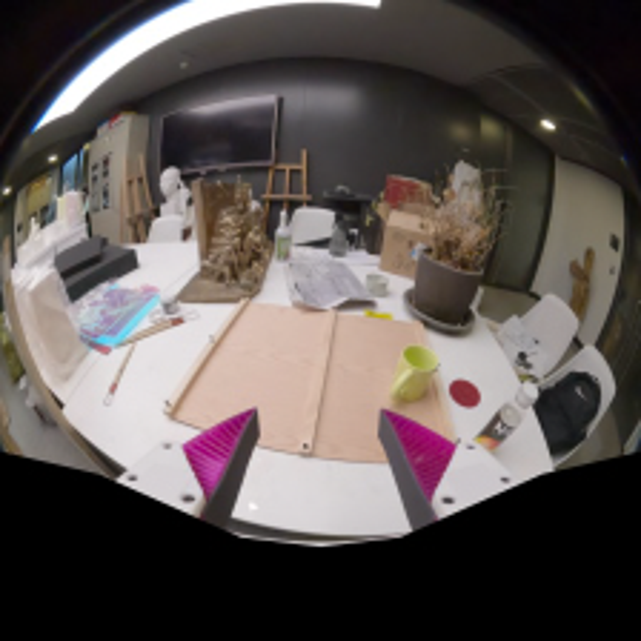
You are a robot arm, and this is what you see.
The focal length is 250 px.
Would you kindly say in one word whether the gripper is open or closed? Open
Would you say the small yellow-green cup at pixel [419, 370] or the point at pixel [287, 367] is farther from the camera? the point at pixel [287, 367]
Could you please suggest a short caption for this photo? Gripper over a cluttered art-room table
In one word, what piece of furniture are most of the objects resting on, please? Table
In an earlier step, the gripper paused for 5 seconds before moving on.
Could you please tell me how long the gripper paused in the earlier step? 5 seconds
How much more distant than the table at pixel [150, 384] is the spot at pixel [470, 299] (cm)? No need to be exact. 23 cm
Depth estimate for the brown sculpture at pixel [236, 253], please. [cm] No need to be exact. 82 cm
